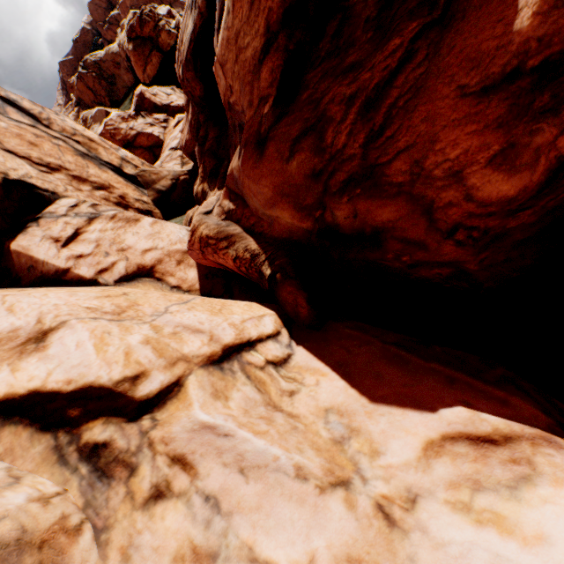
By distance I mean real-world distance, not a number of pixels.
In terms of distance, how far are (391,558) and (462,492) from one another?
125 centimetres

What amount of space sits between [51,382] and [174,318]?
9.58ft

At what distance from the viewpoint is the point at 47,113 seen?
1802 centimetres

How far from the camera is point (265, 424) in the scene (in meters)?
5.61

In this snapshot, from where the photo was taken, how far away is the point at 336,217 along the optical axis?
7.08m

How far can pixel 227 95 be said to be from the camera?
27.8 feet

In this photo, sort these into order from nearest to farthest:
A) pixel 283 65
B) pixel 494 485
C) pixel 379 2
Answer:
pixel 494 485
pixel 379 2
pixel 283 65

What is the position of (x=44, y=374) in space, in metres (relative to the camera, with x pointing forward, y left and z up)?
(6.00, 5.05, -1.98)

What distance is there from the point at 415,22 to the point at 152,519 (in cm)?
936

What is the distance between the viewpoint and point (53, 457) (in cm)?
506

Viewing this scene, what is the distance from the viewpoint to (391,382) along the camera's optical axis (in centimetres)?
544

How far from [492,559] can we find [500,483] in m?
0.80

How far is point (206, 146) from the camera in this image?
15.6m

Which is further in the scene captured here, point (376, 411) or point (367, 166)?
point (367, 166)

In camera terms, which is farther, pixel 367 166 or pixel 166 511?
pixel 367 166

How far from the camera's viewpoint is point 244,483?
4441 mm

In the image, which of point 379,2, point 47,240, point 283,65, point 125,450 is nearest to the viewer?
point 125,450

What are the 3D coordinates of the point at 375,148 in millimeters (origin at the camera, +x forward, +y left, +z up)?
(5574, -1855, 2639)

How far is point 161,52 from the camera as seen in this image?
58.6 meters

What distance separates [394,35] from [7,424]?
10.1 meters

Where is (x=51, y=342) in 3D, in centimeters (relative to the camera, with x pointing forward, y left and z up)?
(656, 536, -140)

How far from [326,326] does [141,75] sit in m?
78.2

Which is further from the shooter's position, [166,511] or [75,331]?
[75,331]
